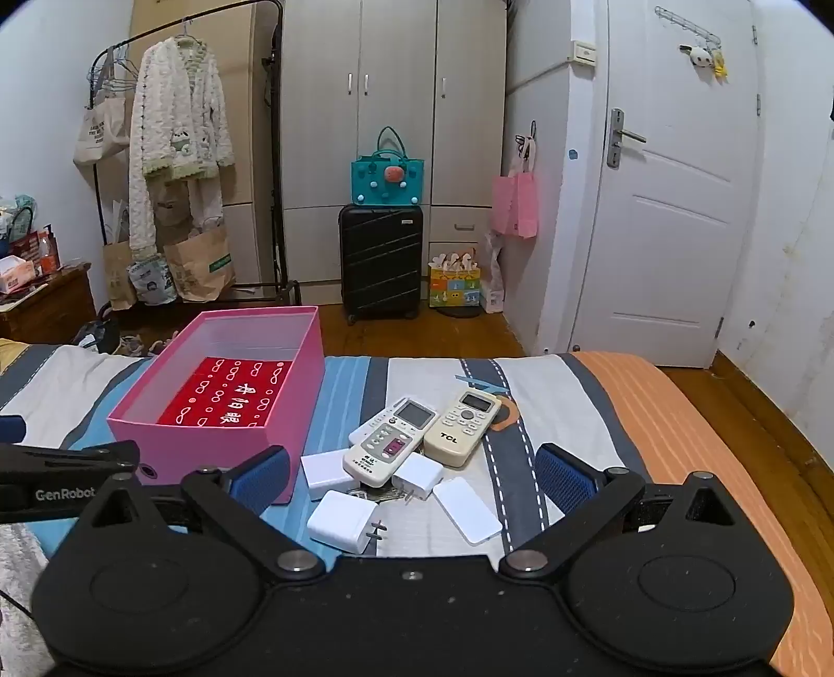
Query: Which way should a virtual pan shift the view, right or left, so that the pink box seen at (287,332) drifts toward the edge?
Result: right
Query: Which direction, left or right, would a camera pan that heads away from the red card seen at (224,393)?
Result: right
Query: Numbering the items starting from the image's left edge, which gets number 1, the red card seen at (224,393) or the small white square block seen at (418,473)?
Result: the red card
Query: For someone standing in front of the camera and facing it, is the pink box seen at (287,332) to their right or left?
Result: right
